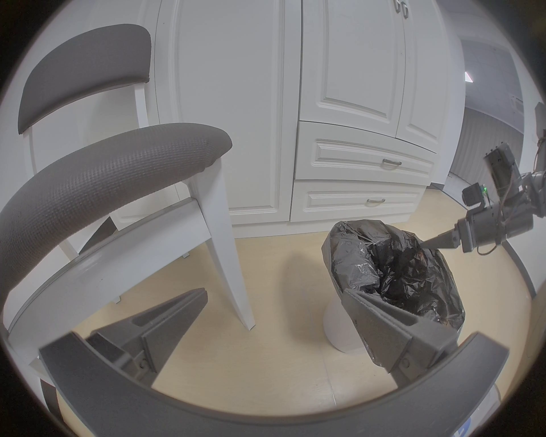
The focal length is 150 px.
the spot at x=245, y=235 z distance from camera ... 610 millimeters
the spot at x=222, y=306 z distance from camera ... 384 millimeters
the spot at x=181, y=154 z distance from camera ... 64 millimeters
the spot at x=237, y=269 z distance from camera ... 183 millimeters
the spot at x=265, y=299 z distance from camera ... 411 millimeters
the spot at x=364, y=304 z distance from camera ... 65 millimeters
